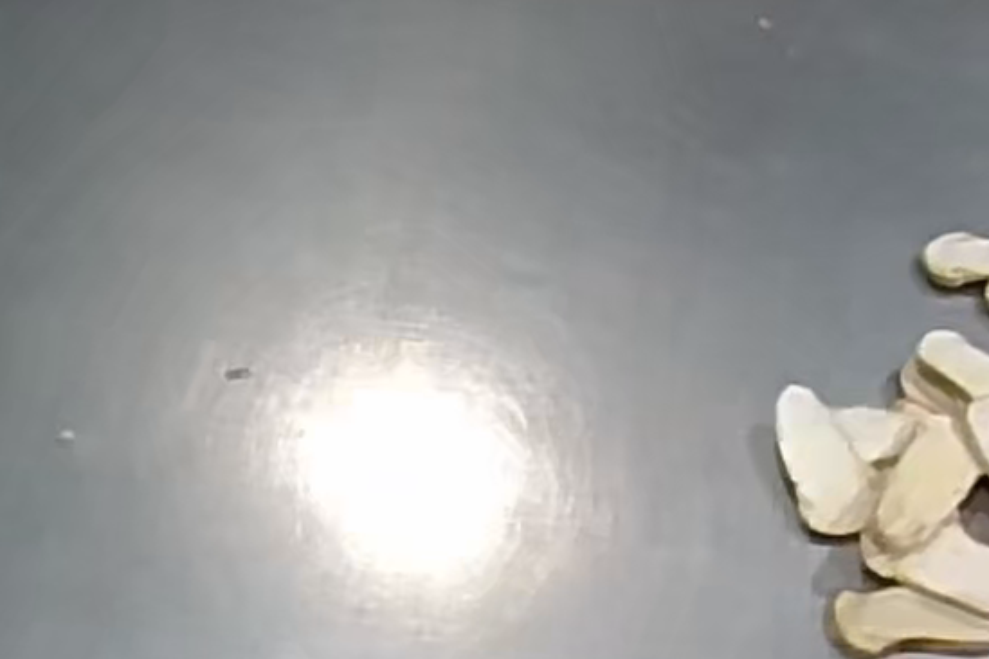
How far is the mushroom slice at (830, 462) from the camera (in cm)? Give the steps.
Edges: (794, 385), (849, 536)
Physical span ~ 4.7 cm
Span in pixels = sqrt((849 - 794)**2 + (536 - 385)**2) = 161 px
Focal length ~ 1350 px
Depth = focal length * physical span / span in pixels = 1350 * 4.7 / 161 = 39.4 cm
